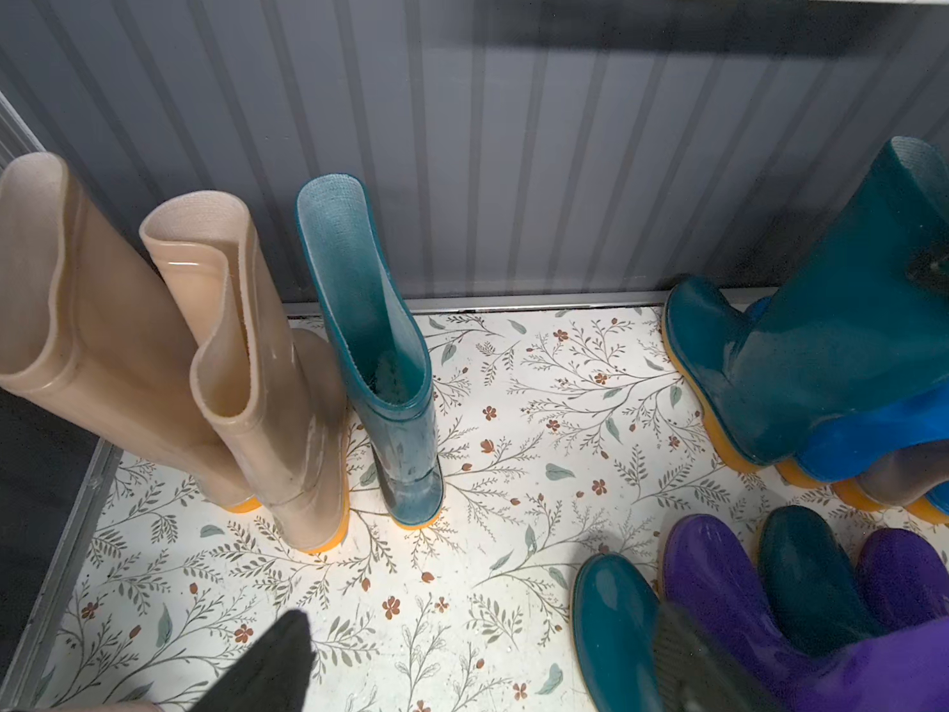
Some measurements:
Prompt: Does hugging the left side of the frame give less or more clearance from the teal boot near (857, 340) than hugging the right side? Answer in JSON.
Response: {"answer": "more"}

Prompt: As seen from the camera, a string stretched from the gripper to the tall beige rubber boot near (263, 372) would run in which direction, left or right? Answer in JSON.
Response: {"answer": "left"}

